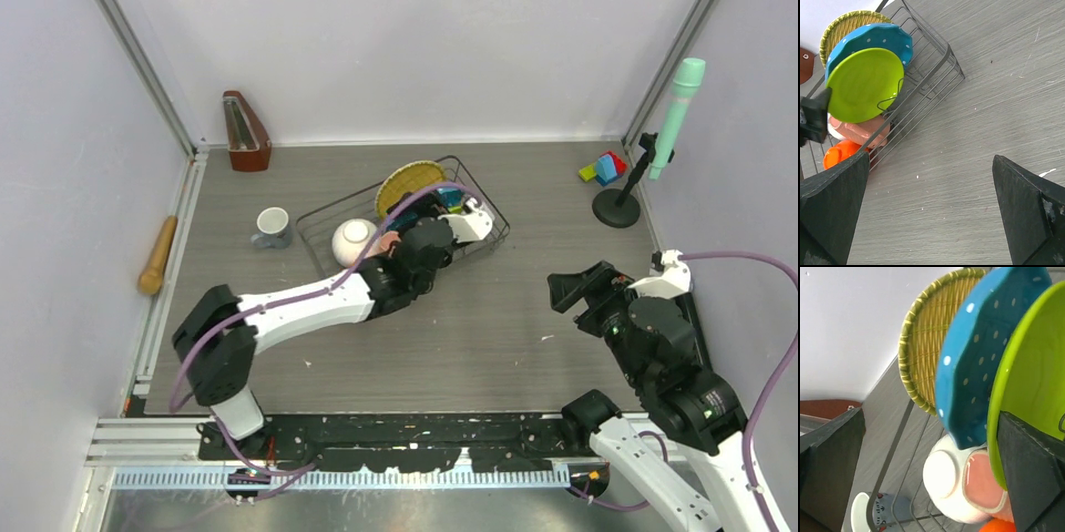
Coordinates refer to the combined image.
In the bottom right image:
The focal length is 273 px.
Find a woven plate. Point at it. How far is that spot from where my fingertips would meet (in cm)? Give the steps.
Where the fingertips would meet: at (927, 415), depth ≈ 14.9 cm
Woven plate: at (928, 349), depth ≈ 30.3 cm
Forward = object depth − fingertip depth = 30.3 − 14.9 = 15.4 cm
Right of the fingertips ≈ -0.3 cm
Down from the fingertips ≈ -5.4 cm
Total distance = √(forward² + right² + down²) = √(15.4² + (-0.3)² + (-5.4)²) = 16.3 cm
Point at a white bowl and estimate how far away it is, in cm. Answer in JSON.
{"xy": [943, 475], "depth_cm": 31.2}
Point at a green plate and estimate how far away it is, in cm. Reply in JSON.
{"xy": [1044, 362], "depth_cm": 20.4}
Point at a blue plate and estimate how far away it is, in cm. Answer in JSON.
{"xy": [981, 337], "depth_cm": 20.4}
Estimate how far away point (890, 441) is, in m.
0.567
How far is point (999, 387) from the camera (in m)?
0.144
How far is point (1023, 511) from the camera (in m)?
0.106
